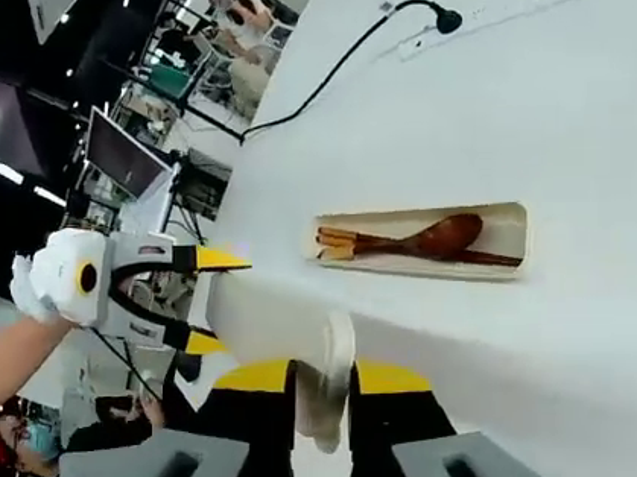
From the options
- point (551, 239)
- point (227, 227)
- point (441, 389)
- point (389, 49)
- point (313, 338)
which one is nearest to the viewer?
point (313, 338)

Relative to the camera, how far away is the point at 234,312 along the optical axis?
22.7 cm

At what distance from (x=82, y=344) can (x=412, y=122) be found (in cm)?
366.2

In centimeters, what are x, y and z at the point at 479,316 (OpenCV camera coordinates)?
(11.8, 5.9, 21.1)

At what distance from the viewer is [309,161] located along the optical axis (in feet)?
1.54

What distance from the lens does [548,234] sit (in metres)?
0.19

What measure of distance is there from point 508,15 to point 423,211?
0.867 ft

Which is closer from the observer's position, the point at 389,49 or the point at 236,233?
the point at 389,49

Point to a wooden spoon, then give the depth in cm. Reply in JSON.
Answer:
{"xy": [427, 237], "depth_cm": 25.4}

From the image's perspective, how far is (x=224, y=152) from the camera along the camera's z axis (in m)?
2.07

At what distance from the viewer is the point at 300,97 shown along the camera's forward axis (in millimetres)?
579

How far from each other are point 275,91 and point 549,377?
2.444 ft

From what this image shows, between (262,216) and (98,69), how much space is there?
74.63 inches

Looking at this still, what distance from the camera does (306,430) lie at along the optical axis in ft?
0.37

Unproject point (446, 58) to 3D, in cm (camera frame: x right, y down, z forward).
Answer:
(15.2, -21.0, 31.5)

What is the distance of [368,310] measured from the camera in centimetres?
29.4

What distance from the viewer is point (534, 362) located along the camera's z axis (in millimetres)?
167

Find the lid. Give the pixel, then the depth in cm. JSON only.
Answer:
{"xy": [268, 319], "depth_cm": 16.9}

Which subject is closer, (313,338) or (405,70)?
(313,338)
